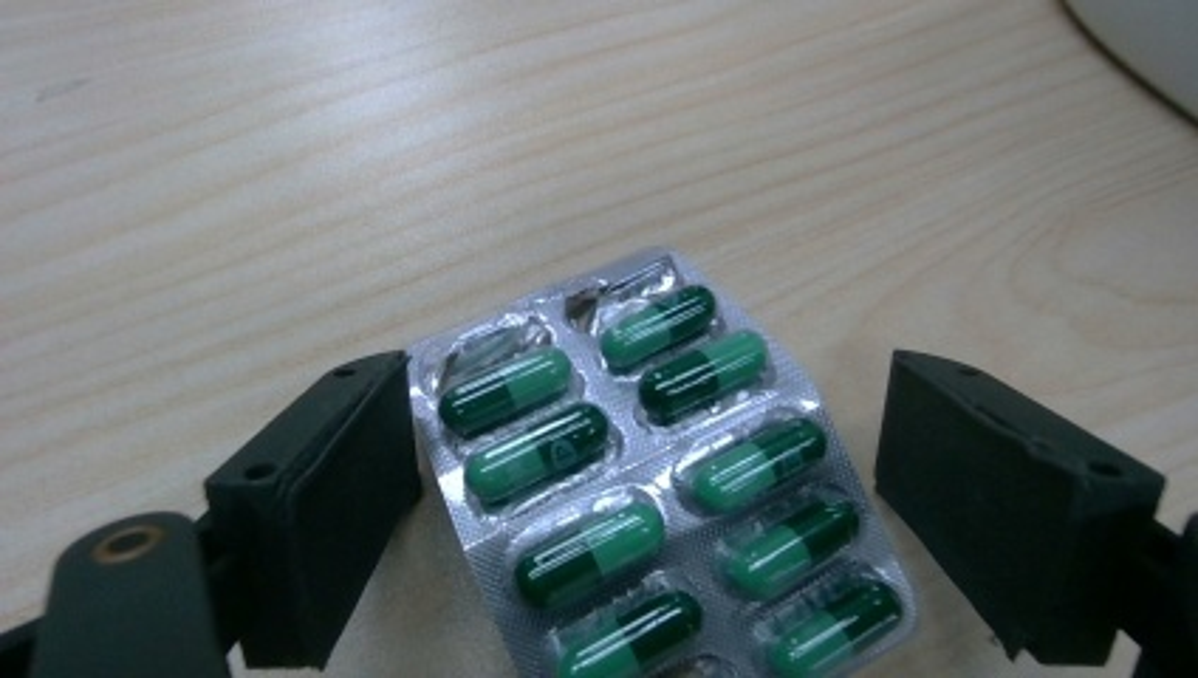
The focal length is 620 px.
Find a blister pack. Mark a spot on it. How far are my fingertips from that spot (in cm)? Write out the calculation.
Where the fingertips would meet: at (651, 380), depth ≈ 11.4 cm
Blister pack: at (676, 543), depth ≈ 7.7 cm
Ahead = object depth − fingertip depth = 7.7 − 11.4 = -3.7 cm
Right of the fingertips ≈ 0.0 cm
Down from the fingertips ≈ 1.8 cm
Total distance = √(ahead² + right² + down²) = √((-3.7)² + 0.0² + 1.8²) = 4.1 cm
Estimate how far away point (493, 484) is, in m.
0.086
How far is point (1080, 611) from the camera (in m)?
0.062
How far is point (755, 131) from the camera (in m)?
0.143
